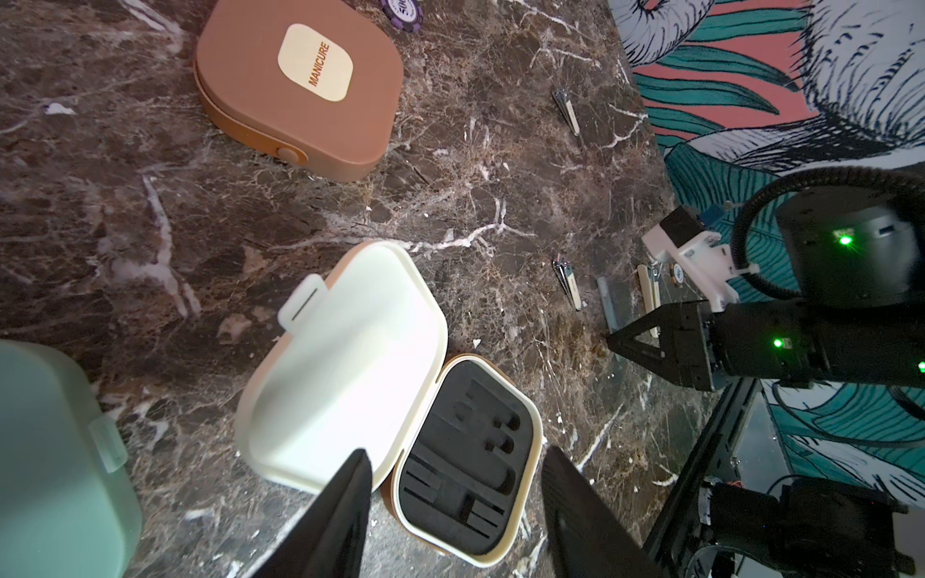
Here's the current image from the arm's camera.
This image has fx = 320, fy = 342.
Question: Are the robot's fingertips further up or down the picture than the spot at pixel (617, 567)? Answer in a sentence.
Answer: The robot's fingertips are further up in the picture.

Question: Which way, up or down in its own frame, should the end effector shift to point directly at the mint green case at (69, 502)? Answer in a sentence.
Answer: In the gripper frame, the vertical direction toward the mint green case at (69, 502) is down.

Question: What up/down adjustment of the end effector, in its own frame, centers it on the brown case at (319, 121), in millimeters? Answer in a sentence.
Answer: The up/down move of the end effector in its own frame that lines it up with the brown case at (319, 121) is 80 mm up.

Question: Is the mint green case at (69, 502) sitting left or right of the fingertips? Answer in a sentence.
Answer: To grasp the mint green case at (69, 502), the jaws have to slide left.

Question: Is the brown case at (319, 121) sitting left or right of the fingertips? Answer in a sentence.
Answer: To grasp the brown case at (319, 121), the jaws have to slide left.

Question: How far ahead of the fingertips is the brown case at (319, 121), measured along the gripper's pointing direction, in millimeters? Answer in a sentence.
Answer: The remaining forward travel before the fingers are even with the brown case at (319, 121) is 150 mm.

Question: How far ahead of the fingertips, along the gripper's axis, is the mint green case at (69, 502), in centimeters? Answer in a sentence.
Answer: The approach-axis offset between the TCP and the mint green case at (69, 502) is 0.7 cm.

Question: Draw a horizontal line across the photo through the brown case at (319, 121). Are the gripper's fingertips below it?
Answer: Yes.

